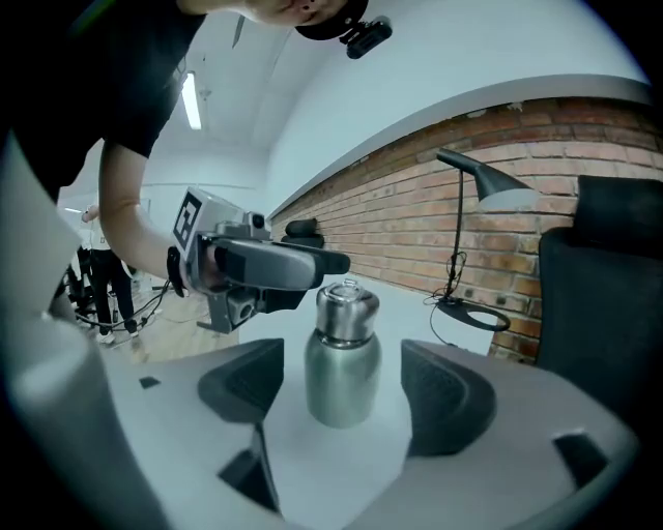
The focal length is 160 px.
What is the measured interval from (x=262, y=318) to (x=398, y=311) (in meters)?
0.389

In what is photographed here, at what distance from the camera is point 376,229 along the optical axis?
2.586ft

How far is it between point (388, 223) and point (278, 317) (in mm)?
621

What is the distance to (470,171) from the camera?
1.021 feet

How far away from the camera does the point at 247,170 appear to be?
117.89 inches

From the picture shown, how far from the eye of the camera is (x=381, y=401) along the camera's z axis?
0.529ft

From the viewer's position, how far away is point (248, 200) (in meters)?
3.097

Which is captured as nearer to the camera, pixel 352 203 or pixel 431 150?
pixel 431 150

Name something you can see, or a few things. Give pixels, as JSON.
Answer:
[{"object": "lid", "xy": [345, 308]}]

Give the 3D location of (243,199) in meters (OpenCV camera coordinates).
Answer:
(-2.070, -1.429, 3.038)

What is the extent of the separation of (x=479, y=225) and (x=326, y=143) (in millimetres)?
1016

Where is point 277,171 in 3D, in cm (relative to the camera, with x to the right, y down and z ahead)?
(-95.3, -146.3, 218.5)

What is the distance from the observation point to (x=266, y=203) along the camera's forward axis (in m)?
2.901

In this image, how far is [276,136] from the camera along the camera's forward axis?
8.260ft

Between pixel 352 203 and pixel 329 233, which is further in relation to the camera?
pixel 329 233

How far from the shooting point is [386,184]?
2.338 ft

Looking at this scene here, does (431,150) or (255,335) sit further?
(431,150)

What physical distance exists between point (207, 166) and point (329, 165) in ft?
11.477
